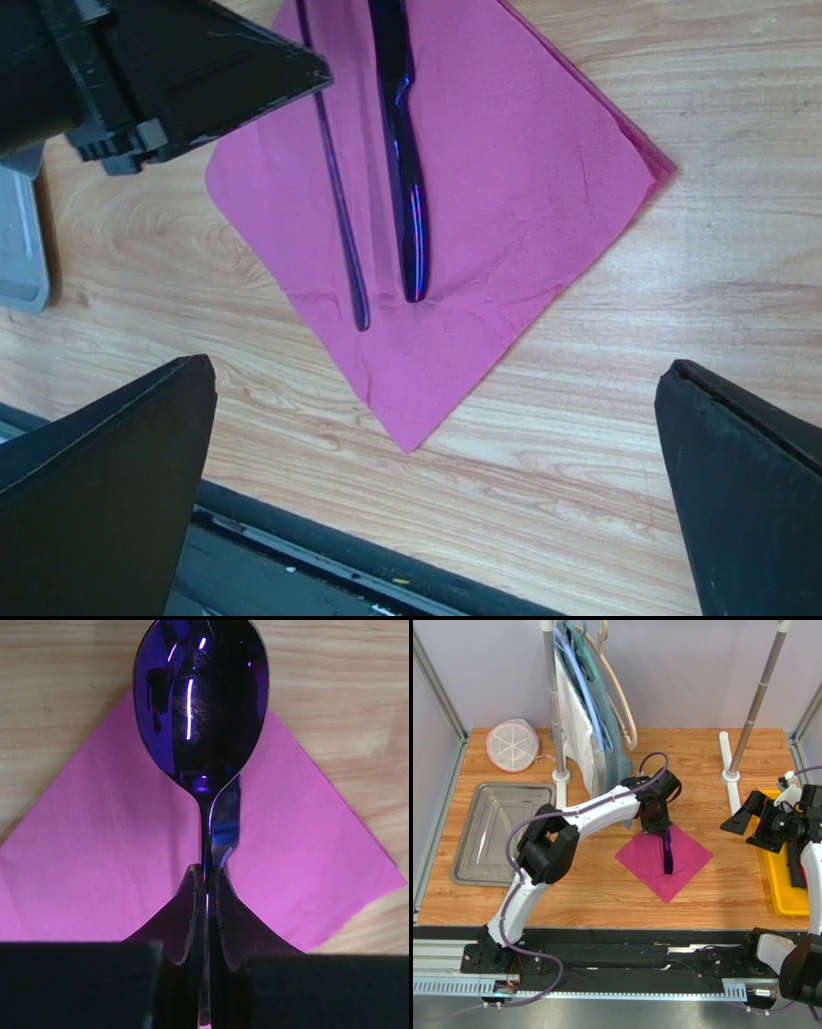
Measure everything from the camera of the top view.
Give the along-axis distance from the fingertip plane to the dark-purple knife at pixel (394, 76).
21.0 cm
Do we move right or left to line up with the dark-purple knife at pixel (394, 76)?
left
